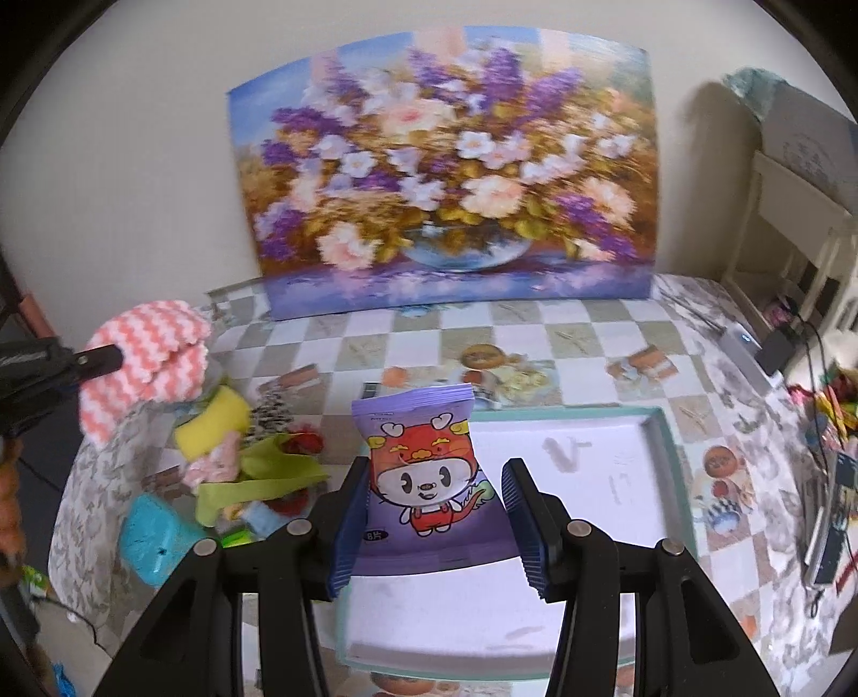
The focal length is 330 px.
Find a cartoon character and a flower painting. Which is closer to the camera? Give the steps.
Cartoon character: pixel (424, 465), depth ≈ 11.4 cm
Flower painting: pixel (454, 163), depth ≈ 34.2 cm
Depths: 11.4 < 34.2
Closer to the camera: cartoon character
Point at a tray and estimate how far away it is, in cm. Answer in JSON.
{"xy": [478, 623], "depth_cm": 20.6}
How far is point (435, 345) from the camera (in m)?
0.40
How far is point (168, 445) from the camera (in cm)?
35.5
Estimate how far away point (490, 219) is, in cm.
37.9
